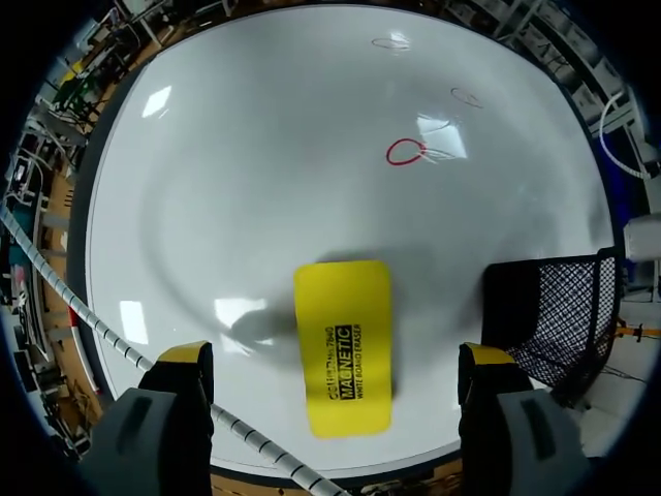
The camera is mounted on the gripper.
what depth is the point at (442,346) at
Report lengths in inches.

5.2 in

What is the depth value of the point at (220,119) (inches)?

5.6 in

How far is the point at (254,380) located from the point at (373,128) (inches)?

8.0 in

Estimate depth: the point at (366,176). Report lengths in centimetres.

13.9 cm

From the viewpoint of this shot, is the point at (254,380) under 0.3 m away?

Yes

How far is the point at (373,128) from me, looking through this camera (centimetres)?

14.3 cm

